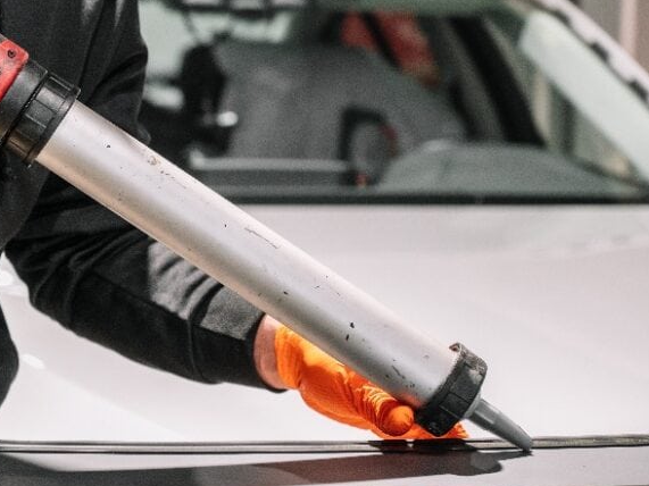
<question>I want to know how far the red caulking gun body near (83, 151) is from the point at (592, 409). Use feet.</question>
<answer>About 2.3 feet.</answer>
<question>Compare the point at (592, 409) with the red caulking gun body: which one is closer to the camera?</question>
<answer>The red caulking gun body.</answer>
<question>Kindly provide the distance between the point at (186, 342) and the metal barrel of caulk gun near (267, 268). Use feet.</question>
<answer>About 0.9 feet.</answer>
<question>Find the depth of the metal barrel of caulk gun. Use feet.</question>
<answer>About 4.9 feet.</answer>
<question>What is the depth value of the point at (115, 274)? Use feet.</question>
<answer>About 5.9 feet.</answer>
